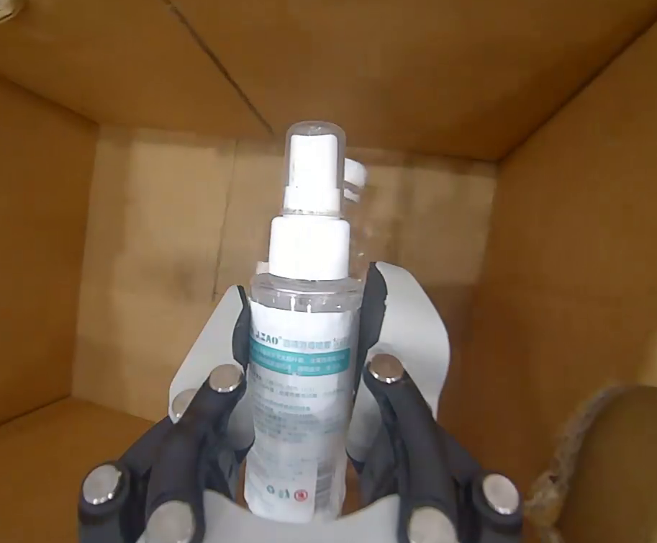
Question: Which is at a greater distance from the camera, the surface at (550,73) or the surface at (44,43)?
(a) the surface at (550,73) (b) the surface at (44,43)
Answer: b

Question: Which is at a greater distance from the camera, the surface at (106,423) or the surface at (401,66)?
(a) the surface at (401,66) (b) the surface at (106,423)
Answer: b

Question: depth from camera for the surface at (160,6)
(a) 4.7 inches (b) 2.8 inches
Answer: a

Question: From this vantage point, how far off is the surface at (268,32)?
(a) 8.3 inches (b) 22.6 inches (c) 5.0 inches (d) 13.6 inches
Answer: c

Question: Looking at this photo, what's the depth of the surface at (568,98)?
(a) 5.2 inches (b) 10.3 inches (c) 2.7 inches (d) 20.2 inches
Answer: a

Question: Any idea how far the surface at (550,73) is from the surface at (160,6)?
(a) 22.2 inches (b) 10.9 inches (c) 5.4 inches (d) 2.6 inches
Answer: c

